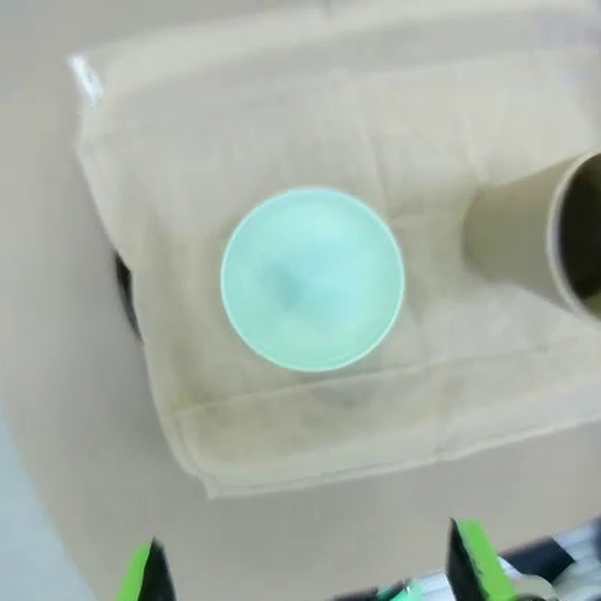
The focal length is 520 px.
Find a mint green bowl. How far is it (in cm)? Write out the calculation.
Pixel: (311, 269)
Endpoints: (222, 280), (404, 280)
Span in pixels = 404 − 222 = 182 px
True span ≈ 12.3 cm
Depth = focal length × true span / span in pixels = 520 × 12.3 / 182 = 35.1 cm
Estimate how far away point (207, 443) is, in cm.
40.4
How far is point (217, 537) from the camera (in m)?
0.432
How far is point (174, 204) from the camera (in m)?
0.358
